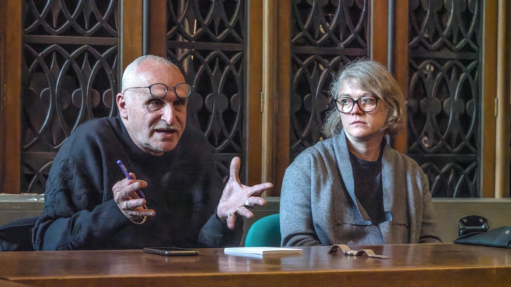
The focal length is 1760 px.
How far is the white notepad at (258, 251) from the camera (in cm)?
433.6
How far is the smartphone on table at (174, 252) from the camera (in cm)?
429.0
